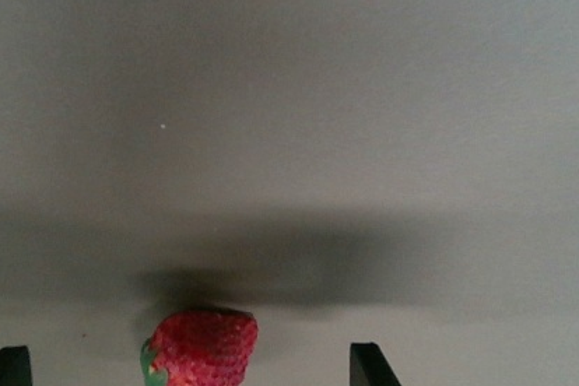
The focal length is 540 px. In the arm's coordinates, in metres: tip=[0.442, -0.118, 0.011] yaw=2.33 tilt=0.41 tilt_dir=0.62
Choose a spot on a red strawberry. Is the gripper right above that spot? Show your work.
Red strawberry: pixel (193, 360)
Going straight down, the gripper lands at: (193, 341)
Error right in the picture ≈ 0.001 m
Error up in the picture ≈ -0.004 m
Picture right, in the arm's axes = (cos(yaw), sin(yaw)) = (cos(2.33), sin(2.33)) = (-0.688, 0.725)
Picture up, in the arm's axes = (-sin(yaw), cos(yaw)) = (-0.725, -0.688)
Move = error right × picture right + error up × picture up = 0.001 × (-0.688, 0.725) + (-0.004) × (-0.725, -0.688) = (0.002, 0.003) m
Target = tip + move = (0.442, -0.118) + (0.002, 0.003) = (0.444, -0.115) m
Length of the move = √(0.002² + 0.003²) = 0.004 m
Lined up (within 0.02 m)? 0.004 < 0.02, so yes
